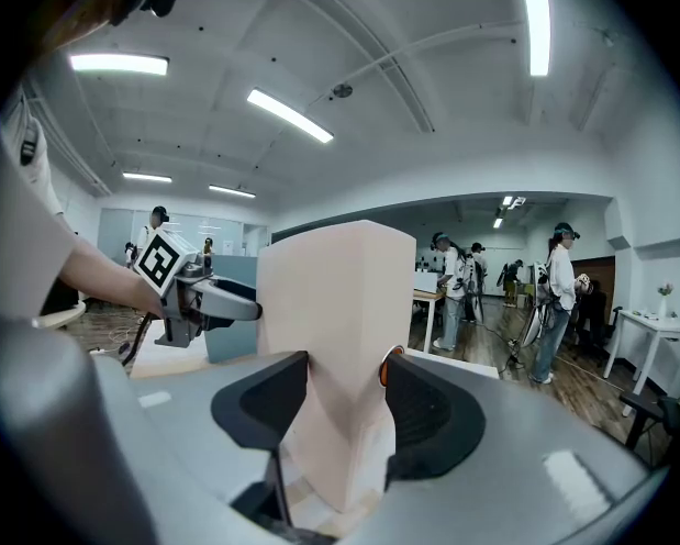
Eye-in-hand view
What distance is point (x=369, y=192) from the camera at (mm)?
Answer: 2909 millimeters or so.
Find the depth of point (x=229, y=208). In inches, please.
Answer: Close to 175.7 inches.
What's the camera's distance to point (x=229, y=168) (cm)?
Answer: It's roughly 352.7 centimeters from the lens.
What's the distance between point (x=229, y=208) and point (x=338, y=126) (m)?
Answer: Looks like 4.008 meters.
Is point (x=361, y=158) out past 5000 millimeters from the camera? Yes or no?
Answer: no
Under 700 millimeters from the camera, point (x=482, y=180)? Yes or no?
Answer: no
